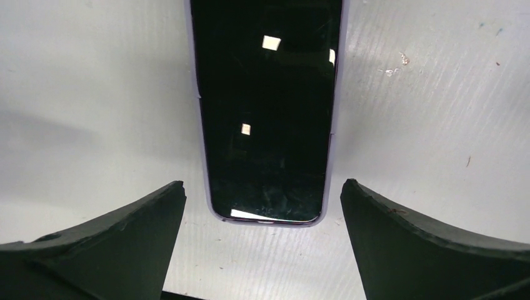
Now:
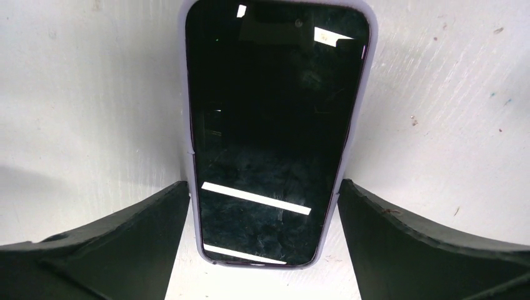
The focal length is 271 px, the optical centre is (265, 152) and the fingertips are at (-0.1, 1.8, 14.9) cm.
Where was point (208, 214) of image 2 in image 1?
[217, 164]
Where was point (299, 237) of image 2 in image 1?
[302, 187]
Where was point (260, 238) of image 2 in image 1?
[265, 189]
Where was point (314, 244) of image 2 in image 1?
[319, 196]
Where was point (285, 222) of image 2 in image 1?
[287, 170]
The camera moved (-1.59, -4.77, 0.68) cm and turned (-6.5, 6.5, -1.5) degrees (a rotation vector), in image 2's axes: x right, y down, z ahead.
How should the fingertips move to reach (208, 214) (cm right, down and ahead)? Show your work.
In image 1: (217, 164)
Lens distortion: small
Corrected for the turn = (217, 164) rotated by (6.5, -6.5, 1.5) degrees = (184, 131)
Shift in y = 131 - 214 = -83 px
Pixels from centre = 131 - 152 = -21 px
Depth = (focal length * move down - pixels from centre * move ahead) / shift = (271 * (-4.77) - (-21) * 0.68) / (-83) = (-1292.67 - (-14.28)) / (-83) = -1278.39 / (-83) = 15.4 cm
Right of the camera = (x - centre x) * depth / focal length = (208 - 265) * 15.4 / 271 = -3.2 cm
Down from the camera = (y - centre y) * depth / focal length = (214 - 152) * 15.4 / 271 = 3.5 cm
From the fingertips = (right, down, depth) - fingertips = (-3.2, 3.5, 15.4) - (-0.1, 1.8, 14.9) = (-3.1, 1.7, 0.5) cm
Between the fingers? maybe
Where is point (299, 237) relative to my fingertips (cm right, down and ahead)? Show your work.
In image 1: (302, 187)
Lens distortion: small
Corrected for the turn = (302, 187) rotated by (6.5, -6.5, 1.5) degrees = (270, 156)
Shift in y = 156 - 237 = -81 px
Pixels from centre = 156 - 152 = 4 px
Depth = (focal length * move down - pixels from centre * move ahead) / shift = (271 * (-4.77) - 4 * 0.68) / (-81) = (-1292.67 - 2.72) / (-81) = -1295.39 / (-81) = 16.0 cm
Right of the camera = (x - centre x) * depth / focal length = (299 - 265) * 16.0 / 271 = 2.0 cm
Down from the camera = (y - centre y) * depth / focal length = (237 - 152) * 16.0 / 271 = 5.0 cm
From the fingertips = (right, down, depth) - fingertips = (2.0, 5.0, 16.0) - (-0.1, 1.8, 14.9) = (2.1, 3.2, 1.1) cm
Between the fingers? no
